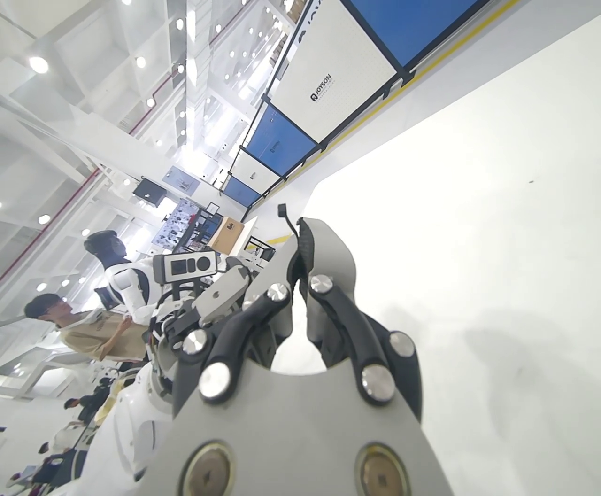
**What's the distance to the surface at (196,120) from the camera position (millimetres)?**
4793 mm

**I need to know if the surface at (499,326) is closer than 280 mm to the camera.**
Yes

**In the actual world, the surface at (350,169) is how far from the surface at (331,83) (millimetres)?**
2238 mm

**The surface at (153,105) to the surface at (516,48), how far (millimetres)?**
5522 mm

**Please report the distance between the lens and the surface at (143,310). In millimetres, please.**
1192 mm

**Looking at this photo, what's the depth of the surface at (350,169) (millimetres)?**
575 mm

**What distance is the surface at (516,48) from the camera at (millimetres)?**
1135 mm

